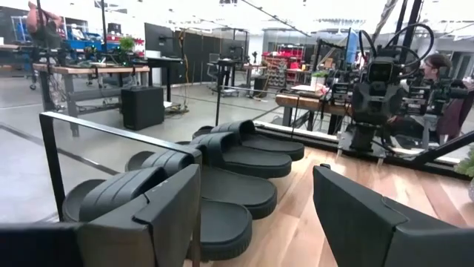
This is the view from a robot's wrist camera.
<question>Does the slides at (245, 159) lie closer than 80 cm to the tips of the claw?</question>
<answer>Yes.</answer>
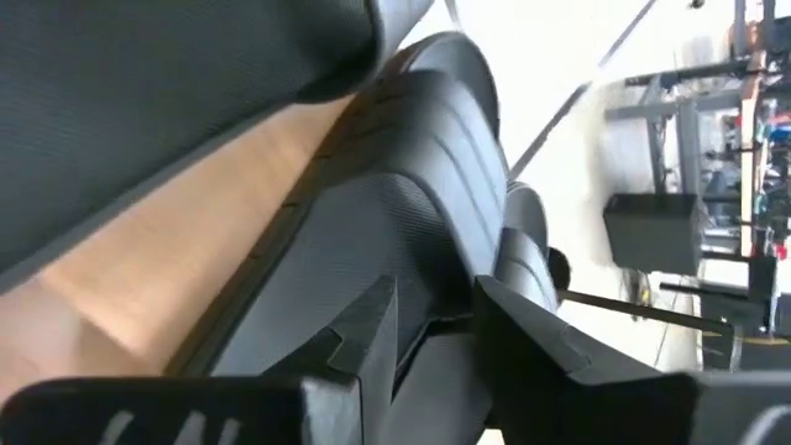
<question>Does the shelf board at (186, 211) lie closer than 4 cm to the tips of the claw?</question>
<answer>No.</answer>
